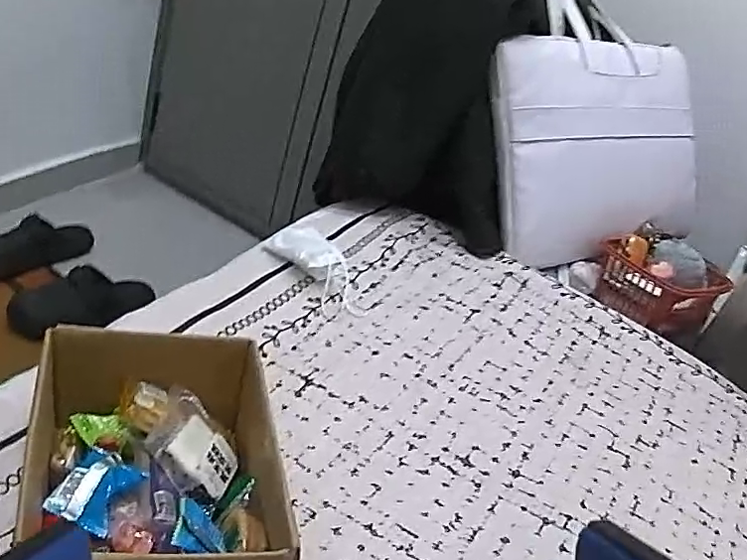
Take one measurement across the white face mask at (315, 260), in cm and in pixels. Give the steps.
Actual span ≈ 11.0 cm
Edge pixels: (284, 230), (356, 299)
Span in pixels = sqrt((356 - 284)^2 + (299 - 230)^2) = 100 px
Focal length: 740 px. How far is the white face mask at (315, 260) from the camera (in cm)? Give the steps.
Depth = focal length * actual span / span in pixels = 740 * 11.0 / 100 = 81.4 cm
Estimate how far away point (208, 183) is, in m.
1.778
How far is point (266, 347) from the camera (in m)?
0.674
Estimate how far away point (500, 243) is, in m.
0.876
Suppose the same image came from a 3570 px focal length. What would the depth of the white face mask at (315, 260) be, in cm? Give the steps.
Depth = focal length * actual span / span in pixels = 3570 * 11.0 / 100 = 392.7 cm
